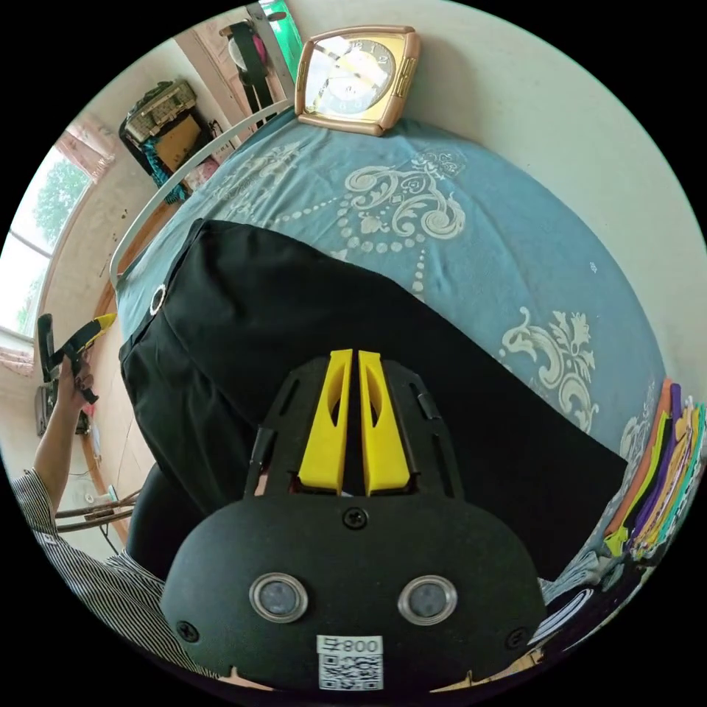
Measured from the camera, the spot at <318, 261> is 259 mm away.
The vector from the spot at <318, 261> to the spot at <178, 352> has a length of 258 mm.
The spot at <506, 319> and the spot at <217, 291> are 405 mm apart.
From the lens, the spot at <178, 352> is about 254 mm away.
